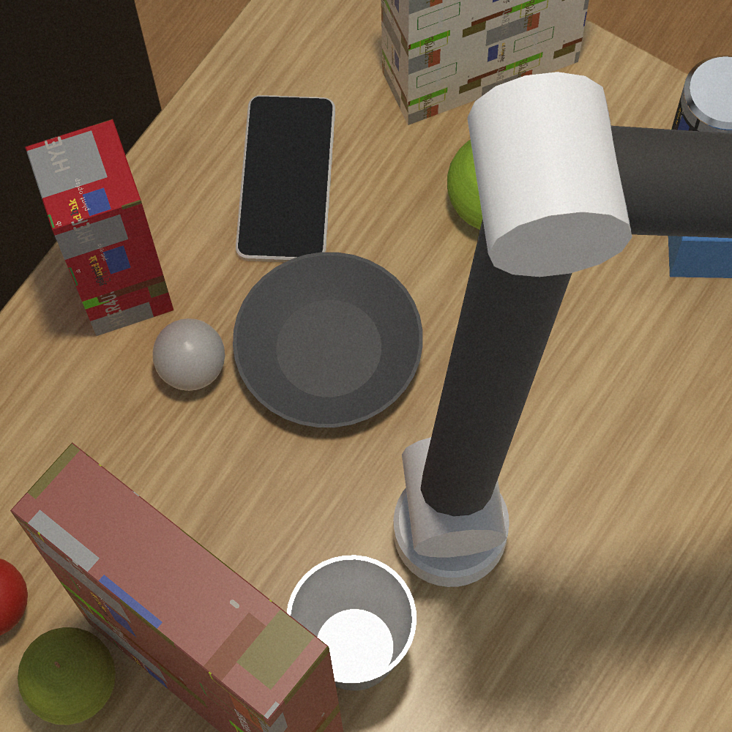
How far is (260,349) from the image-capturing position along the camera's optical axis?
4.605 ft

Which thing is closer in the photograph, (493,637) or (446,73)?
(493,637)

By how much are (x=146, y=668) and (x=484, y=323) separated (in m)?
0.500

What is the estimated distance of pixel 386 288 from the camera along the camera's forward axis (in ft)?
4.635

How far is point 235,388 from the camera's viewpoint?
55.25 inches

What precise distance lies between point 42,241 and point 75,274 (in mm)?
922

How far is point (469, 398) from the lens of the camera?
3.374ft

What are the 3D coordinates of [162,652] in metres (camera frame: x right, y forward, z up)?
(-0.130, 1.119, -0.182)

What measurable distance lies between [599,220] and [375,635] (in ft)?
1.987

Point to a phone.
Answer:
(285, 178)

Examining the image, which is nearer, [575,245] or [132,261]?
[575,245]

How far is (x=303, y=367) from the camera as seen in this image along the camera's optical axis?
140.5cm

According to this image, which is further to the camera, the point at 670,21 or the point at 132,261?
the point at 670,21

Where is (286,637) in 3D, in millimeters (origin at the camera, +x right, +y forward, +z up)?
(-46, 1030, -159)

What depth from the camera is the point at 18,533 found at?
136.2 centimetres

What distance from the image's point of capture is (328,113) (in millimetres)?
1486

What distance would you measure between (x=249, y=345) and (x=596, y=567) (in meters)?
0.323

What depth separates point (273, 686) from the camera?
1.019 meters
